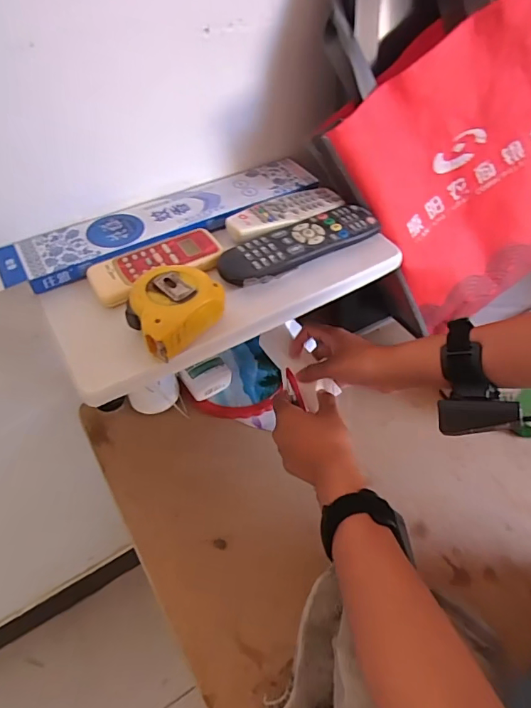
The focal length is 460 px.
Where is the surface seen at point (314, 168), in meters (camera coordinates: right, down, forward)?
(0.059, -0.224, 0.553)

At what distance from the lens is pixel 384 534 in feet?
1.196

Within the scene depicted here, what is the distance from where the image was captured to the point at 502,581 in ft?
1.696

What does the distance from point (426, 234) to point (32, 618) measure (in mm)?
1207

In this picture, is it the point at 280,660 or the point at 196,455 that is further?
the point at 196,455

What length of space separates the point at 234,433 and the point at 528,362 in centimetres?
35.9

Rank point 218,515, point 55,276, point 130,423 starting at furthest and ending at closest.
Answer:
point 130,423, point 218,515, point 55,276

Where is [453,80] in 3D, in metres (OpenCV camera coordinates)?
(0.200, -0.291, 0.487)

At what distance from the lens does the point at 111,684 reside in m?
1.071

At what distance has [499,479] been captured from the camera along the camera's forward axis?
59.2 cm

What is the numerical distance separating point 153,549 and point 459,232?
20.45 inches

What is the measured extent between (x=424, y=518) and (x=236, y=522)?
223mm

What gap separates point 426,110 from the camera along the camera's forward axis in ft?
1.627

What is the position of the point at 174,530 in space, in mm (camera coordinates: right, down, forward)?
(-104, 201, 532)

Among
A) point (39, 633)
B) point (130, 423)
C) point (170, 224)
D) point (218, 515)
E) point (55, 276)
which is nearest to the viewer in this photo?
point (55, 276)

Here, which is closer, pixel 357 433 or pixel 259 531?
pixel 259 531

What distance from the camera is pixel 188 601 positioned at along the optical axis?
49.0 centimetres

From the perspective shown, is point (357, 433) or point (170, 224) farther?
point (357, 433)

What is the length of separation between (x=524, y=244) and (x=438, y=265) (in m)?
0.120

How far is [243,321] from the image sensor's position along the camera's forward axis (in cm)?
43.4

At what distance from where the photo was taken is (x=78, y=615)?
1.144 metres

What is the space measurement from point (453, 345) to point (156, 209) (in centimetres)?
33.8

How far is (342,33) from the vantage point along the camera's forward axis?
1.474ft
